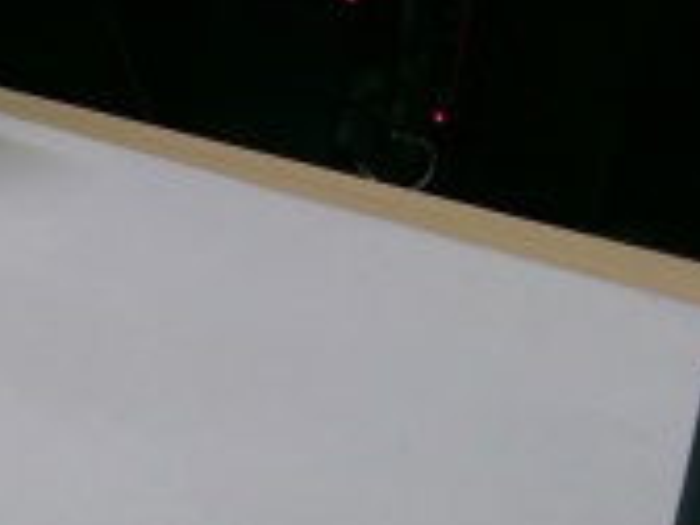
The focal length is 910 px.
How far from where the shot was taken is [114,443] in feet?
0.93

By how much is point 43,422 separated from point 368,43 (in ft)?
5.23

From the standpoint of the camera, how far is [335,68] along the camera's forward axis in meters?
1.72

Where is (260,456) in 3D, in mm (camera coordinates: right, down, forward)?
(-28, 62, 287)

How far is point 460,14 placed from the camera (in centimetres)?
181.3

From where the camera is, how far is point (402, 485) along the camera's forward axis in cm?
28.1

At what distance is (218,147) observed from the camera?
616 mm

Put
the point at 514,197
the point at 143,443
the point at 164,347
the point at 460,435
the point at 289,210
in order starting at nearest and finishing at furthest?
the point at 143,443 → the point at 460,435 → the point at 164,347 → the point at 289,210 → the point at 514,197

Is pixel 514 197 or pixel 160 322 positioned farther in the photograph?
pixel 514 197

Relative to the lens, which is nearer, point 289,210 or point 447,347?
point 447,347

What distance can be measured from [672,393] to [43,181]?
32.6cm

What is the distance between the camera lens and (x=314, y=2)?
1.68 metres

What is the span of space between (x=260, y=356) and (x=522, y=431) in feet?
0.31

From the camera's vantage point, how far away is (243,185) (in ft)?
1.64

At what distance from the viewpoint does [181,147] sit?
607mm

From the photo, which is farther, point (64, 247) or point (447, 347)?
point (64, 247)

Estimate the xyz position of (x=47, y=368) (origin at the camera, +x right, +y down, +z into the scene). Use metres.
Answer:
(-0.110, 0.039, 0.318)

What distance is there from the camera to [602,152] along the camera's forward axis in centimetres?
153.6

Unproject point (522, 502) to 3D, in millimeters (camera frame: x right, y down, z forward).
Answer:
(49, 71, 281)

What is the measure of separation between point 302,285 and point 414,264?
56 mm

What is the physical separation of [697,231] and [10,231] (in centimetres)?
155.9

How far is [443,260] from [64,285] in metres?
0.17

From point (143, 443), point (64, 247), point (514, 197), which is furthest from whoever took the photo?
point (514, 197)
